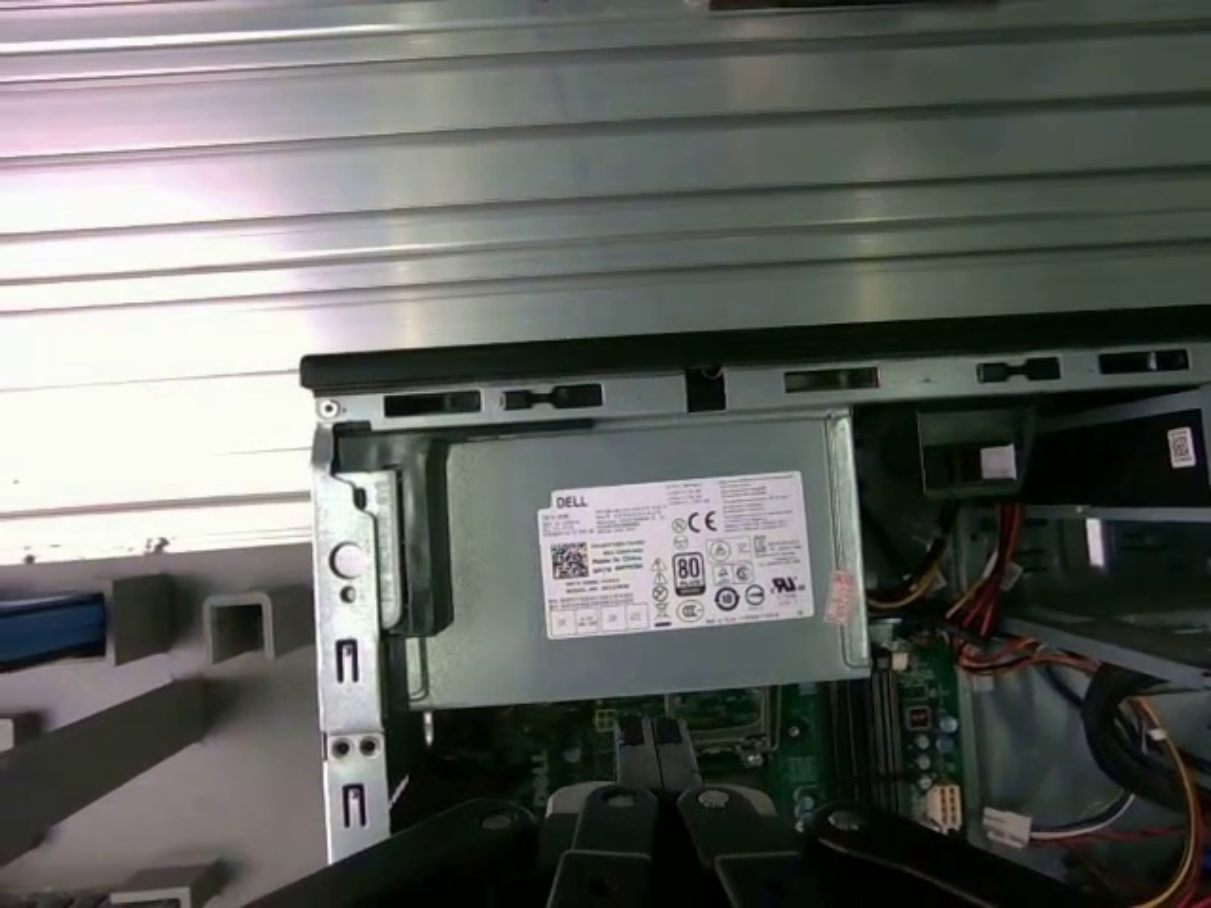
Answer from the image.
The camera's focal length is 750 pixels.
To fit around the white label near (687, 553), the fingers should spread 4.2cm.
